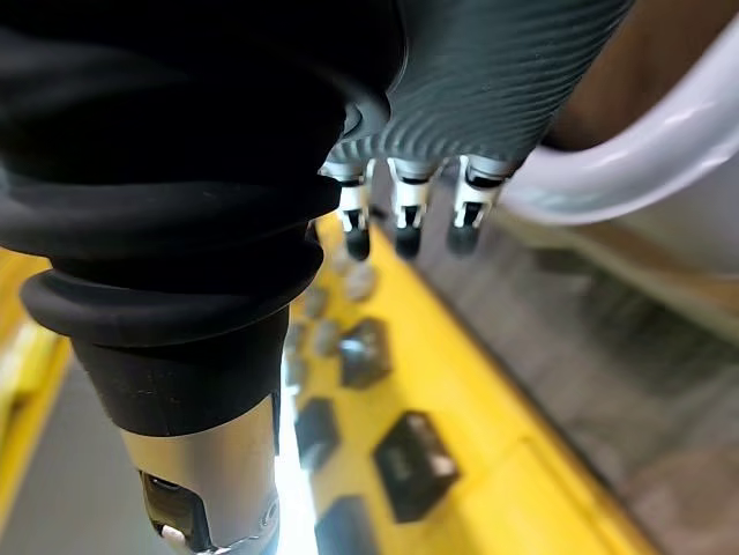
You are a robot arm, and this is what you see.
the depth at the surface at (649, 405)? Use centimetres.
Depth: 48 centimetres.
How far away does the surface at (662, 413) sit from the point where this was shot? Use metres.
It's roughly 0.47 metres from the lens.
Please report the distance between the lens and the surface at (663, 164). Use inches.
6 inches, roughly.
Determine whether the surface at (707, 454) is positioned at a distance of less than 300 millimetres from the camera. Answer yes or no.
No
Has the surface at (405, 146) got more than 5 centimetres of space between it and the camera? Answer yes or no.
Yes
